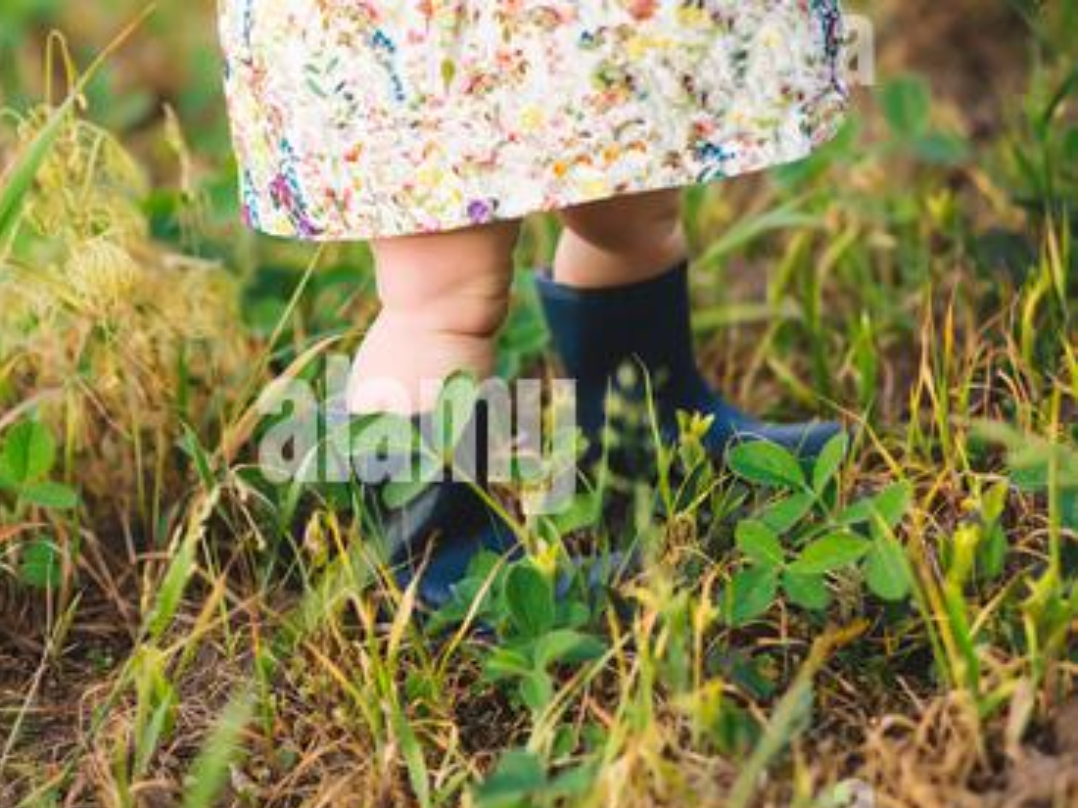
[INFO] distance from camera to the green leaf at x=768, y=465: 116.4 cm
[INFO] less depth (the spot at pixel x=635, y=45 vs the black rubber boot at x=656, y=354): The spot at pixel x=635, y=45
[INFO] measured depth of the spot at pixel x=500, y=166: 111.9 cm
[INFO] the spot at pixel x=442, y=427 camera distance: 117.0 cm
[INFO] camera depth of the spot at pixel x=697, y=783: 106.9 cm
